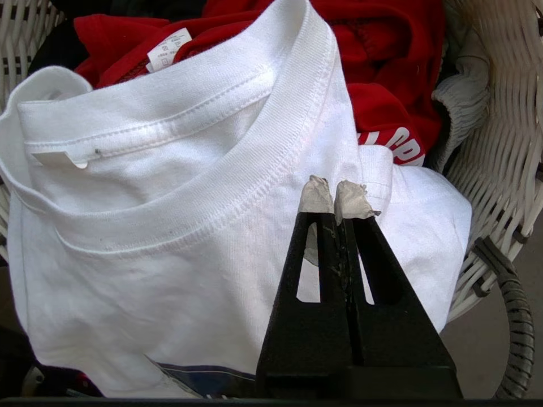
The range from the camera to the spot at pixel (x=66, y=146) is 6.4in.
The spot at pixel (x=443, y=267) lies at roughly 8.1in from the camera.
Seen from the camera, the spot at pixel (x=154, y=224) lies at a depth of 6.5in.
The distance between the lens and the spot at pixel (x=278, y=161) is 6.1in.
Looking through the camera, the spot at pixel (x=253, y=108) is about 6.2in away.
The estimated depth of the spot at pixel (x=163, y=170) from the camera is 6.4in.
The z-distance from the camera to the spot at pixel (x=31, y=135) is 6.4in.
